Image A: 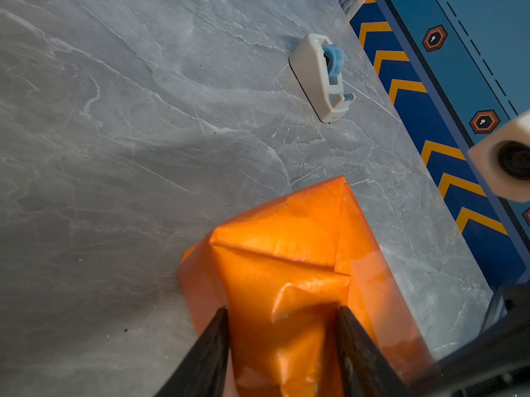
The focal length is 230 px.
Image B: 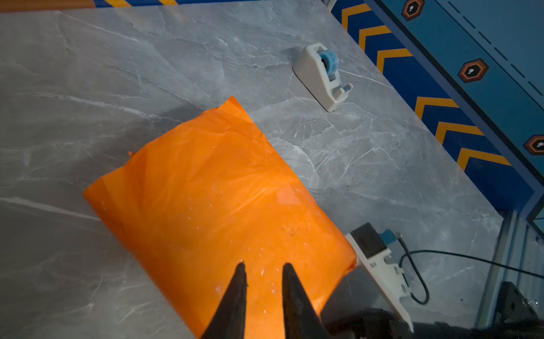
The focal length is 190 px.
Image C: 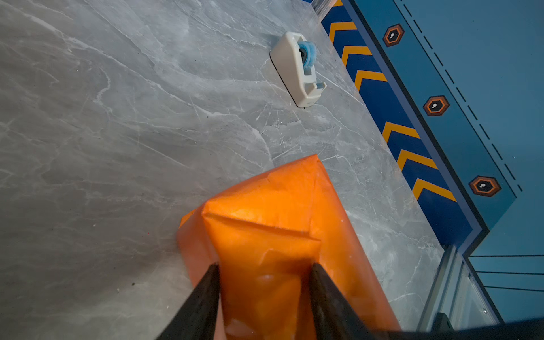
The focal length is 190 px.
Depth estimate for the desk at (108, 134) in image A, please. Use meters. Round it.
Looks like 0.19 m.
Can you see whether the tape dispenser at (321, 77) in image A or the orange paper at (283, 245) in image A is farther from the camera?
The tape dispenser, I'd say.
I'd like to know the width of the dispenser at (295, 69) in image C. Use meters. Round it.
Roughly 0.07 m.
